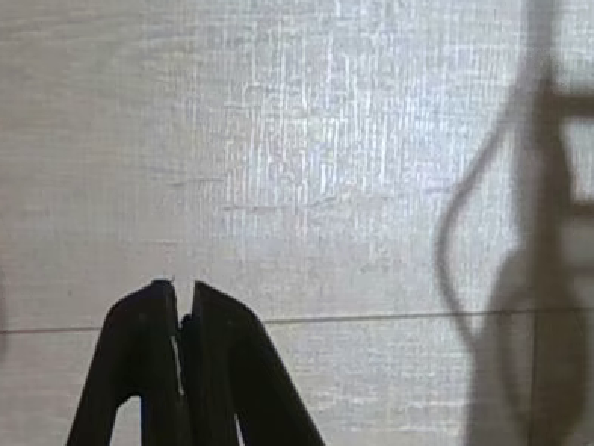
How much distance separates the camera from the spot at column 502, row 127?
53.3 centimetres.
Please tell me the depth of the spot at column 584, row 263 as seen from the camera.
54.8 centimetres.
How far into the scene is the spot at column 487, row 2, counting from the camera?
52.6 centimetres.
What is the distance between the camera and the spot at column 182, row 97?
50.2 centimetres.
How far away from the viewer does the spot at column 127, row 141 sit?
49.9 centimetres.
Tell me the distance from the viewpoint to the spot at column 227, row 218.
51.1 centimetres.
